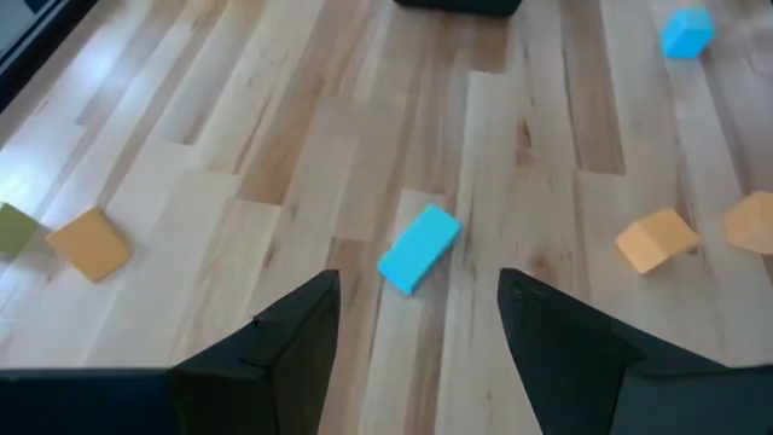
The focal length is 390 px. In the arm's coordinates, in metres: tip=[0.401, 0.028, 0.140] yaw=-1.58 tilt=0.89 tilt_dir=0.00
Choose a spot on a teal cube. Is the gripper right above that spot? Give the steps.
Teal cube: at (689, 35)
Spot straight below the gripper: (408, 378)
Offset right in the picture ≈ 0.267 m
Offset up in the picture ≈ 0.292 m
Picture right, in the arm's axes = (cos(yaw), sin(yaw)) = (cos(-1.58), sin(-1.58)) = (-0.009, -1.000)
Picture up, in the arm's axes = (-sin(yaw), cos(yaw)) = (1.000, -0.009)
Move = offset right × picture right + offset up × picture up = 0.267 × (-0.009, -1.000) + 0.292 × (1.000, -0.009) = (0.290, -0.270) m
New position = tip + move = (0.401, 0.028) + (0.290, -0.270) = (0.691, -0.242) m
Length of the move = √(0.290² + (-0.270)²) = 0.396 m
Lined up (within 0.02 m)? 0.396 ≥ 0.02, so no
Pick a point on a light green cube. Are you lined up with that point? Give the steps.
Light green cube: at (22, 225)
Spot straight below the gripper: (408, 378)
Offset right in the picture ≈ -0.273 m
Offset up in the picture ≈ 0.098 m
Picture right, in the arm's axes = (cos(yaw), sin(yaw)) = (cos(-1.58), sin(-1.58)) = (-0.009, -1.000)
Picture up, in the arm's axes = (-sin(yaw), cos(yaw)) = (1.000, -0.009)
Move = offset right × picture right + offset up × picture up = -0.273 × (-0.009, -1.000) + 0.098 × (1.000, -0.009) = (0.100, 0.272) m
New position = tip + move = (0.401, 0.028) + (0.100, 0.272) = (0.501, 0.300) m
Length of the move = √(0.100² + 0.272²) = 0.290 m
Lined up (within 0.02 m)? 0.290 ≥ 0.02, so no
